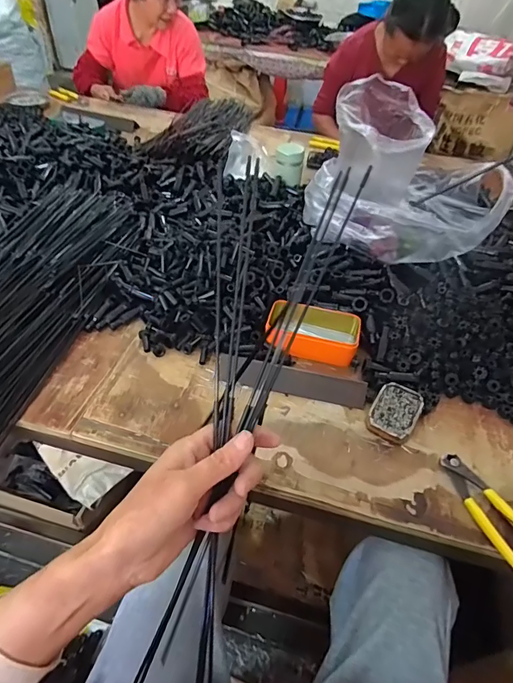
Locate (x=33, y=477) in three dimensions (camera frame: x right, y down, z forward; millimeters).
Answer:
(-567, 348, 1066)

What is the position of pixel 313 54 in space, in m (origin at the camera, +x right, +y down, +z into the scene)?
(0.261, -1.314, 1.987)

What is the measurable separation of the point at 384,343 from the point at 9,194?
814 millimetres

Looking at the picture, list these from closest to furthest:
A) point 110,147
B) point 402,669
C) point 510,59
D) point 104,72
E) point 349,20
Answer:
point 402,669, point 110,147, point 104,72, point 510,59, point 349,20

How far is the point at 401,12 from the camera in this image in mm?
1118

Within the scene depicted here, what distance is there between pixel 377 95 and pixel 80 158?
0.671 meters

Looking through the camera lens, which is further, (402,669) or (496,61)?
(496,61)

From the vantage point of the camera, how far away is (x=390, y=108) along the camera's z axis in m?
0.683

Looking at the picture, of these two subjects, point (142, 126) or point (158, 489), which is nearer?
point (158, 489)

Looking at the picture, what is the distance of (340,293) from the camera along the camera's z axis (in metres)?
0.726

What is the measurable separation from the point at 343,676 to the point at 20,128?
49.92 inches

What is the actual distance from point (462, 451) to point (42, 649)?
1.665ft

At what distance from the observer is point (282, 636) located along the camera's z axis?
39.59 inches

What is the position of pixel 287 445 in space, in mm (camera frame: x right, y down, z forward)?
(42, 140, 563)

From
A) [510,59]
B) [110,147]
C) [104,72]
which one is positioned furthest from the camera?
[510,59]

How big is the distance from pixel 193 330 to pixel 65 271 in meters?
0.230

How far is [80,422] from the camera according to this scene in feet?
1.853

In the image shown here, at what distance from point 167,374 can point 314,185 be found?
1.327 feet

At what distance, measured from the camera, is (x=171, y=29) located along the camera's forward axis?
143.2cm

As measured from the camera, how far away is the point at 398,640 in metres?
0.469

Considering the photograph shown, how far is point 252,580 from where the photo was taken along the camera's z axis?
1.089 meters

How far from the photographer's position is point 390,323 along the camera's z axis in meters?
0.681

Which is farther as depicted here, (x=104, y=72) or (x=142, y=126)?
(x=104, y=72)
